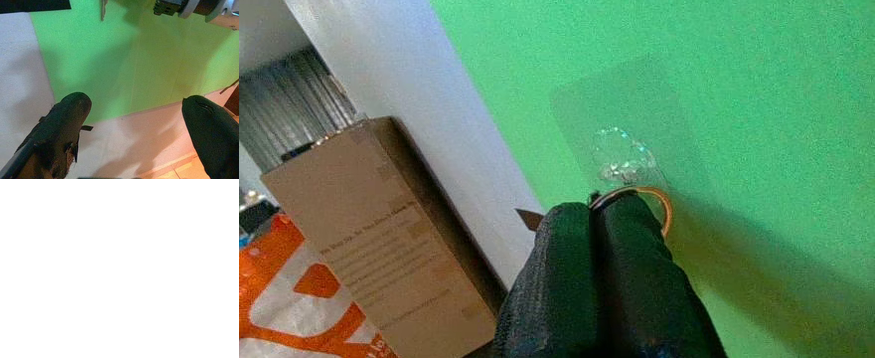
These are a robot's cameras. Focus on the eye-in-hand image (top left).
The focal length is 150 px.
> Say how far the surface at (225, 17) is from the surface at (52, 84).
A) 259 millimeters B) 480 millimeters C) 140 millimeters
A)
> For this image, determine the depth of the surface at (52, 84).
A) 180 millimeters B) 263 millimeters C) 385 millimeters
B)
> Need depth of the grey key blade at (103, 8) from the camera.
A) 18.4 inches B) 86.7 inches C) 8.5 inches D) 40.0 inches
C)
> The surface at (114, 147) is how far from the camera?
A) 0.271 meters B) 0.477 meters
B)
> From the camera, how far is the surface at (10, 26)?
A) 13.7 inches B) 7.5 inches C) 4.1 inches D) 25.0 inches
B)
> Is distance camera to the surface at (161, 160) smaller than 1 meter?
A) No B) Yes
B)
